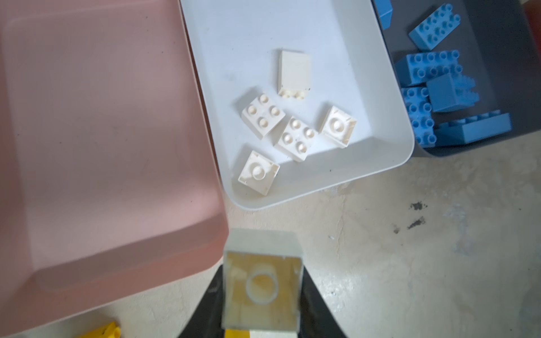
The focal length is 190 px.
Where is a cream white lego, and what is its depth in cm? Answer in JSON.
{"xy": [262, 115], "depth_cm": 18.8}
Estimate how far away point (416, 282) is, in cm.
21.0
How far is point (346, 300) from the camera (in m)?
0.20
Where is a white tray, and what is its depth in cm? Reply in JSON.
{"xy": [241, 32], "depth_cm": 21.4}
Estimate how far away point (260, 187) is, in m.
0.19
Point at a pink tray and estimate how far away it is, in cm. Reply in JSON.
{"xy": [113, 222], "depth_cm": 17.8}
